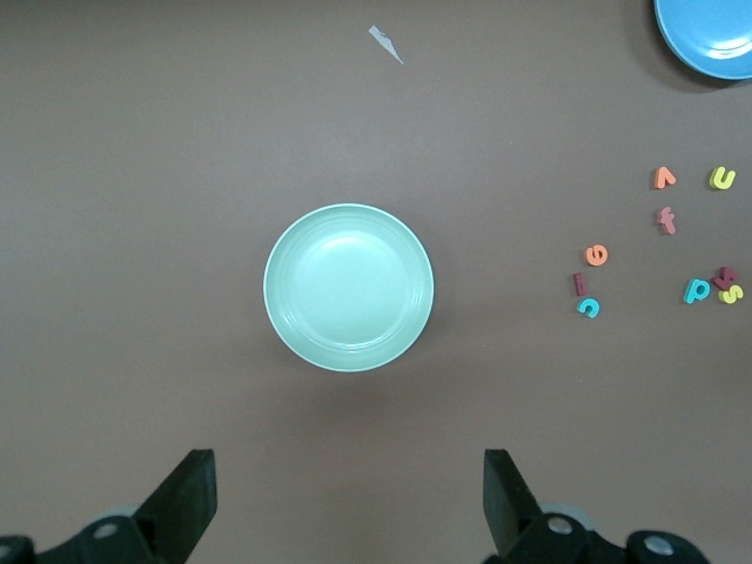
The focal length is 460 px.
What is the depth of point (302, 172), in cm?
53.8
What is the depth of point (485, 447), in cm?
58.7
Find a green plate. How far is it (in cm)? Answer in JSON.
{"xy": [348, 288], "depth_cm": 55.2}
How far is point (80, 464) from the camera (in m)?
0.57
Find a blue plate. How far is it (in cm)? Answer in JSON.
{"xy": [710, 35], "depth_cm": 52.5}
